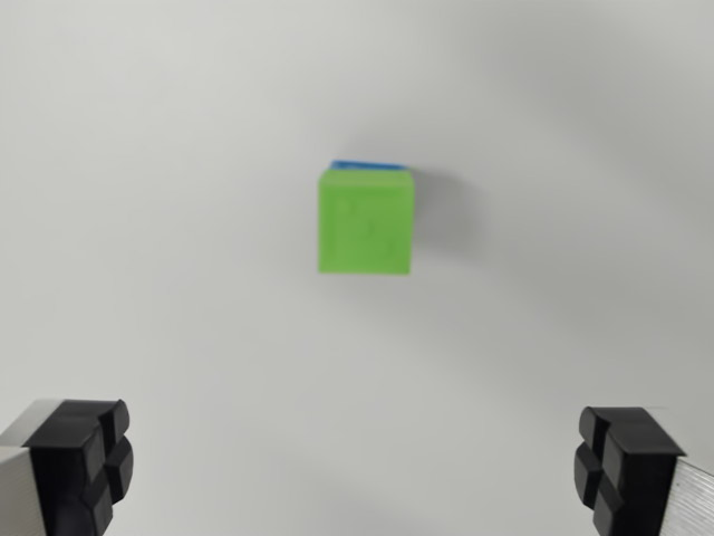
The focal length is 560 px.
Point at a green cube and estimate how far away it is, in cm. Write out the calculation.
Location: (365, 201)
Endpoints: (319, 219), (412, 219)
Apparent span = 412 - 319 = 93 px
Actual span ~ 5.2 cm
Distance = focal length * actual span / apparent span = 560 * 5.2 / 93 = 31.3 cm
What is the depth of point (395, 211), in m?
0.315
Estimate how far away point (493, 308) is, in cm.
44.1
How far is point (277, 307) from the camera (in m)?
0.444
